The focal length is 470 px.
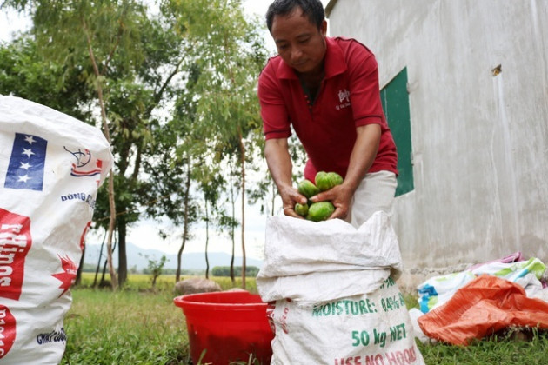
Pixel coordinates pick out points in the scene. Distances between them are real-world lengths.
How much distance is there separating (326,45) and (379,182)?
27.6 inches

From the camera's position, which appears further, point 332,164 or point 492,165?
point 492,165

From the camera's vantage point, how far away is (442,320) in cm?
281

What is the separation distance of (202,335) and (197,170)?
6.06 metres

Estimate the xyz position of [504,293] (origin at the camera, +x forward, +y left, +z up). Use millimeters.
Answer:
(2738, -1355, -651)

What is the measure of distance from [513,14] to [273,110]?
87.5 inches

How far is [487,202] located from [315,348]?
278 cm

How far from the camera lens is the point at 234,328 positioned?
2.16 m

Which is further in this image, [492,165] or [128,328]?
[492,165]

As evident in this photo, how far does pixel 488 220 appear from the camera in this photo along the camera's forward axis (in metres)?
3.78

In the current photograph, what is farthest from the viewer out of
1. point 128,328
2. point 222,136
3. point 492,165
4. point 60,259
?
point 222,136

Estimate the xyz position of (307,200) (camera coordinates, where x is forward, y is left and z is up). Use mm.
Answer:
(1936, -139, -74)

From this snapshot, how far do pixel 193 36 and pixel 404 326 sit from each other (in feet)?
22.9

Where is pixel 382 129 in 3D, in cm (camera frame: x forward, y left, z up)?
(237, -55, 27)

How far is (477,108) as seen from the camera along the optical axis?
3941 mm

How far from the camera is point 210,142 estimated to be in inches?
316

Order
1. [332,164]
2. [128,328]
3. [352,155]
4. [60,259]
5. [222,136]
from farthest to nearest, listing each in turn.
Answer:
[222,136] → [128,328] → [332,164] → [352,155] → [60,259]

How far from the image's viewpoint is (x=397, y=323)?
1636mm

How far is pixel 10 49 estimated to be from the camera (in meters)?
11.1

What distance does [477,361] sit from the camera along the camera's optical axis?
2195 millimetres

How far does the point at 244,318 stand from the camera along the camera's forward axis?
7.04 feet

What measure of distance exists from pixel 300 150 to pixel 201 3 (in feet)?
16.7

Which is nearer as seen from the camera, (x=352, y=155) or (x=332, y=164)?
(x=352, y=155)
